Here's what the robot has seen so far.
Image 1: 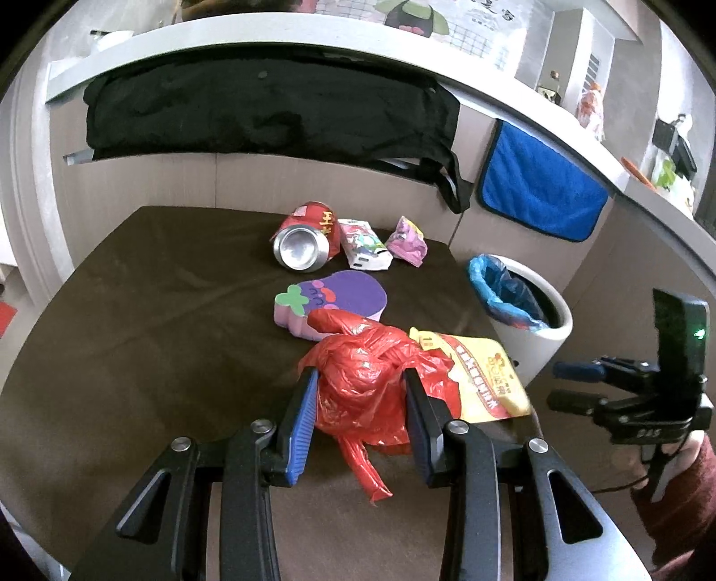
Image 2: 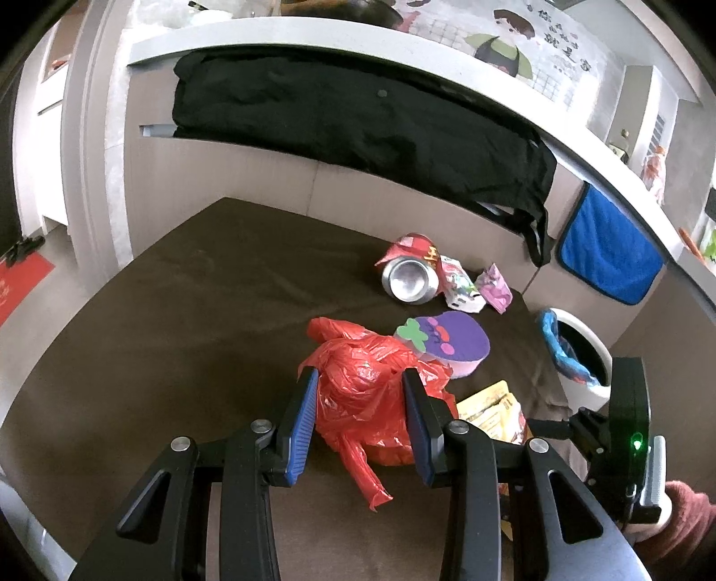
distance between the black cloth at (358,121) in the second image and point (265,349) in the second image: 327 mm
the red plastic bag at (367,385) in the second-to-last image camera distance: 111 mm
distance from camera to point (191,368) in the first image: 195 mm
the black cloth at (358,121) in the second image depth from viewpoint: 332 mm
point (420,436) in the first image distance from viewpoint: 74 mm
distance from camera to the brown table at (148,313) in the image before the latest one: 219 mm
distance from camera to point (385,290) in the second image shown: 328 mm
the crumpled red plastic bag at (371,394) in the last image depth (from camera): 110 mm
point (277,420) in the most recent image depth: 76 mm
